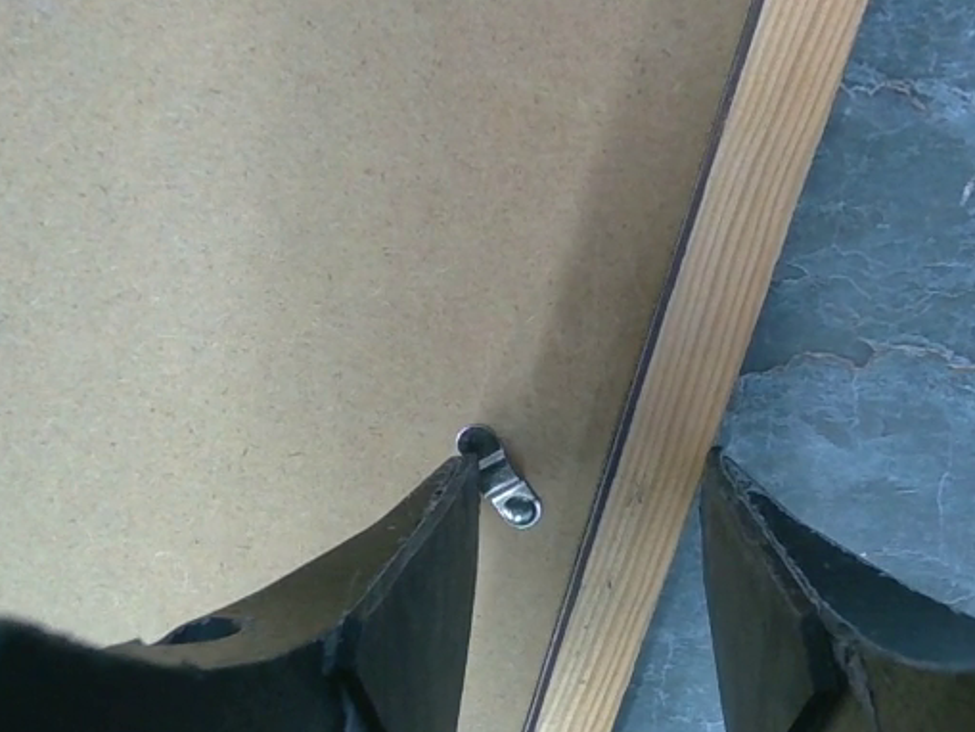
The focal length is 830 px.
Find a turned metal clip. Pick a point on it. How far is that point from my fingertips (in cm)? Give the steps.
Where the fingertips would meet: pixel (590, 474), depth: about 15.0 cm
Turned metal clip: pixel (500, 481), depth: about 16.2 cm
Ahead = object depth - fingertip depth = 16.2 - 15.0 = 1.2 cm
Right of the fingertips: about -1.8 cm
Down from the fingertips: about 0.3 cm
Distance = sqrt(ahead^2 + right^2 + down^2) = sqrt(1.2^2 + (-1.8)^2 + 0.3^2) = 2.2 cm
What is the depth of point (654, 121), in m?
0.143
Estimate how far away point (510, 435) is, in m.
0.161
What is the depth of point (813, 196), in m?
0.150
